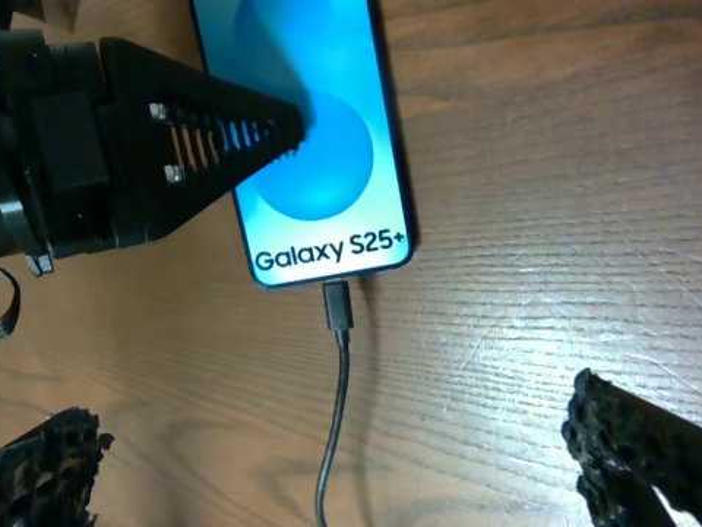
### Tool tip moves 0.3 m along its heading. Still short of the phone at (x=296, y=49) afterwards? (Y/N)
N

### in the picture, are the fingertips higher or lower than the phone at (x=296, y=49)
lower

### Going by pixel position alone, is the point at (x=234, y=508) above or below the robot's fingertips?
below

